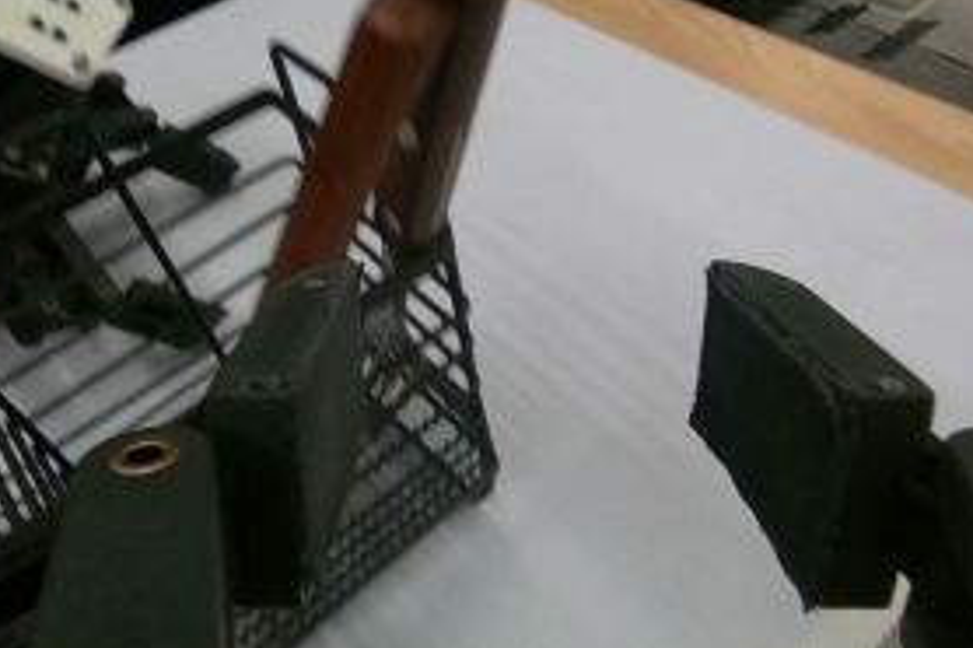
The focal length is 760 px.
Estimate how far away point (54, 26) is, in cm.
25.4
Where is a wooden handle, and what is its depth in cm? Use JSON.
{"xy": [414, 71], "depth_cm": 10.9}
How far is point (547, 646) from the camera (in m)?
0.220
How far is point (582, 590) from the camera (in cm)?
23.0
